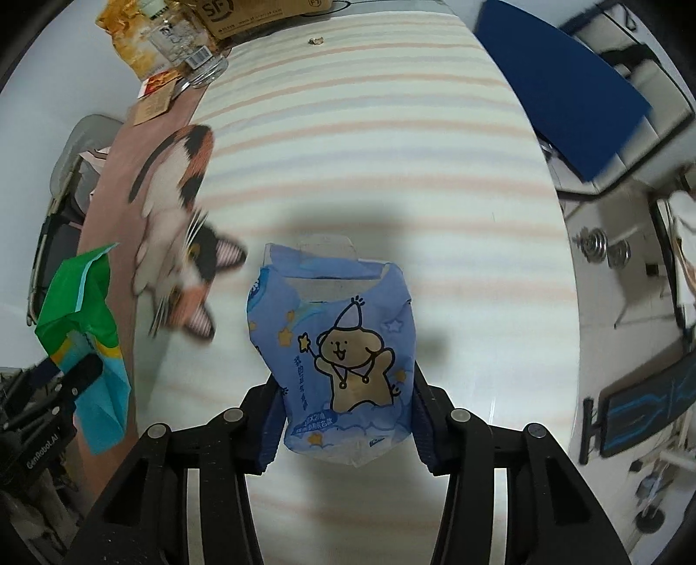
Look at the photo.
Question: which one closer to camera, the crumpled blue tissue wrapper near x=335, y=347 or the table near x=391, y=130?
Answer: The crumpled blue tissue wrapper

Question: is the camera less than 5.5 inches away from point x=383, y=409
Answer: Yes

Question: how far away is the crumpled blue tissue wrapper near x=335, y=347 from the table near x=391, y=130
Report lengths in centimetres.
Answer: 21.0 centimetres

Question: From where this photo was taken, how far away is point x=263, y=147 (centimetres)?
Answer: 23.4 centimetres

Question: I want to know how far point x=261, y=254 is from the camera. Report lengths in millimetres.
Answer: 213 millimetres

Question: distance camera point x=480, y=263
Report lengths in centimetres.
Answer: 17.7 centimetres

